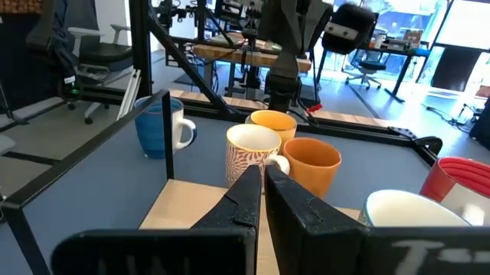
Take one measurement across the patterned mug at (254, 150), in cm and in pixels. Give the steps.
Actual size ≈ 8.1 cm
Edges: (225, 157), (280, 145)
Size in the image = √((280 - 225)² + (157 - 145)²) = 56 px
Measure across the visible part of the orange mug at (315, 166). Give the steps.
Actual size ≈ 7.9 cm
Edges: (282, 152), (334, 175)
Size in the image = √((334 - 282)² + (175 - 152)²) = 57 px
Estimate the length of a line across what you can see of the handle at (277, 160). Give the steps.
Actual size ≈ 3.0 cm
Edges: (271, 156), (289, 168)
Size in the image = √((289 - 271)² + (168 - 156)²) = 22 px
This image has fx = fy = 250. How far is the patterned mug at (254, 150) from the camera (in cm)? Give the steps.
Distance = focal length · actual size / size in the image = 250 · 8.1 / 56 = 36.2 cm
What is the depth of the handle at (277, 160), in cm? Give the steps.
Distance = focal length · actual size / size in the image = 250 · 3.0 / 22 = 34.1 cm
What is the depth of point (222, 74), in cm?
268.9
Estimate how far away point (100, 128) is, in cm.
199.2
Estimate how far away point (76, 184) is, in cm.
38.2
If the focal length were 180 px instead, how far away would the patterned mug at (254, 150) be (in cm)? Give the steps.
Distance = focal length · actual size / size in the image = 180 · 8.1 / 56 = 26.0 cm
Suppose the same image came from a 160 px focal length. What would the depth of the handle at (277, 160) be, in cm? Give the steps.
Distance = focal length · actual size / size in the image = 160 · 3.0 / 22 = 21.8 cm
